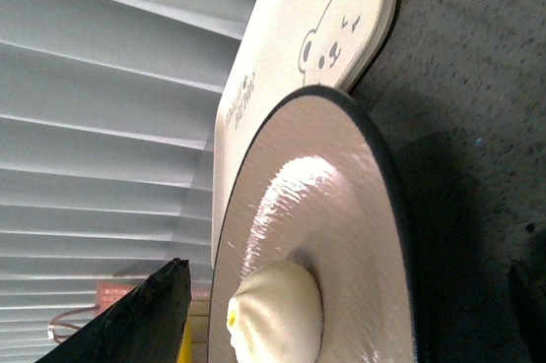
<question>How far ahead of your fingertips is the plate located at x=317, y=202, counting only the way the gripper faces? Answer in a sentence.</question>
<answer>I'd say 9.3 cm.</answer>
<question>Estimate how far the plate located at x=317, y=202 sits to the left or right of the gripper tips. Tell me briefly.</question>
<answer>Looks like 0.3 cm to the left.</answer>
